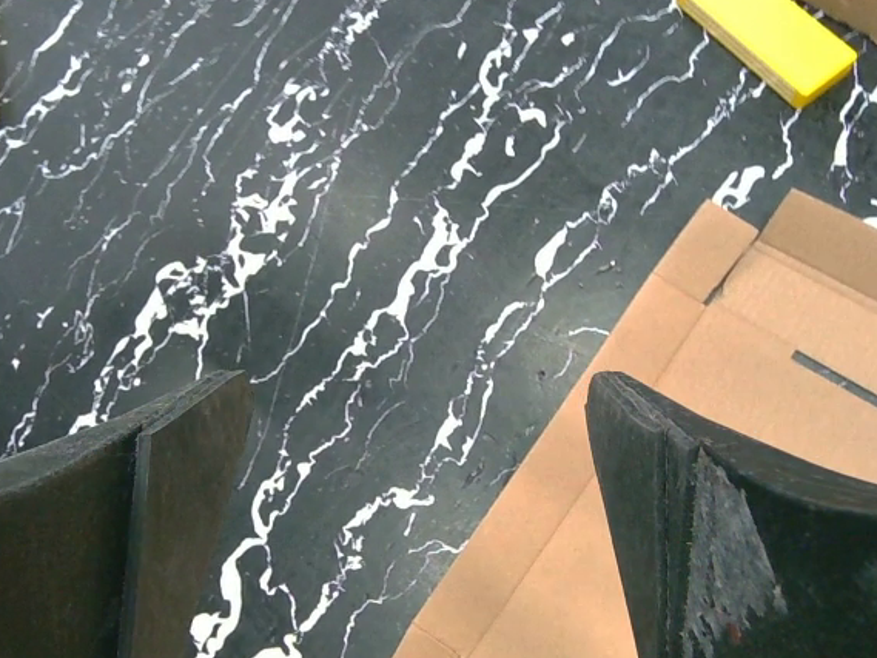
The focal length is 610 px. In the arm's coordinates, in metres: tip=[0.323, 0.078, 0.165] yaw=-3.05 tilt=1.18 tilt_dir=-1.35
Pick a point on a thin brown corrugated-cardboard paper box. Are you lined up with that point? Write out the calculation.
Thin brown corrugated-cardboard paper box: at (529, 606)
Going straight down, the gripper lands at: (514, 434)
Gap right in the picture ≈ 0.003 m
Gap up in the picture ≈ -0.075 m
Picture right, in the arm's axes = (cos(yaw), sin(yaw)) = (cos(-3.05), sin(-3.05)) = (-0.996, -0.091)
Picture up, in the arm's axes = (-sin(yaw), cos(yaw)) = (0.091, -0.996)
Move = gap right × picture right + gap up × picture up = 0.003 × (-0.996, -0.091) + (-0.075) × (0.091, -0.996) = (-0.010, 0.074) m
Target = tip + move = (0.323, 0.078) + (-0.010, 0.074) = (0.313, 0.152) m
Length of the move = √((-0.010)² + 0.074²) = 0.075 m
Lined up (within 0.02 m)? 0.075 ≥ 0.02, so no
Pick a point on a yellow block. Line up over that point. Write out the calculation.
Yellow block: at (789, 48)
Going straight down, the gripper lands at: (514, 434)
Gap right in the picture ≈ 0.139 m
Gap up in the picture ≈ 0.170 m
Picture right, in the arm's axes = (cos(yaw), sin(yaw)) = (cos(-3.05), sin(-3.05)) = (-0.996, -0.091)
Picture up, in the arm's axes = (-sin(yaw), cos(yaw)) = (0.091, -0.996)
Move = gap right × picture right + gap up × picture up = 0.139 × (-0.996, -0.091) + 0.170 × (0.091, -0.996) = (-0.123, -0.182) m
Target = tip + move = (0.323, 0.078) + (-0.123, -0.182) = (0.200, -0.104) m
Length of the move = √((-0.123)² + (-0.182)²) = 0.220 m
Lined up before moving (within 0.02 m)? 0.220 ≥ 0.02, so no
